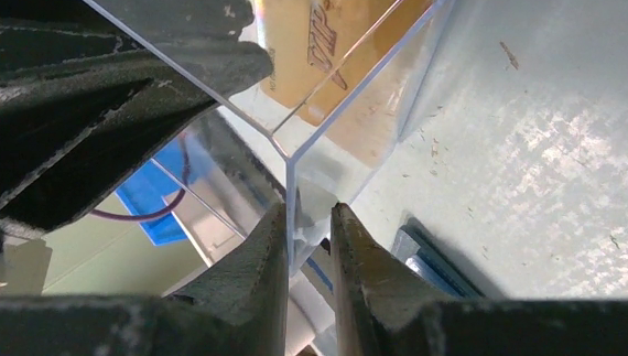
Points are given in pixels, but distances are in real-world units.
line length the point at (321,24) to the point at (2,218)	9.6 cm.
the point at (2,218) distance to camera	11.7 cm.
closer one (the point at (572,3), the point at (415,105))	The point at (572,3).
the point at (425,289) observed depth	8.1 cm.
the point at (321,24) z-depth	13.1 cm.
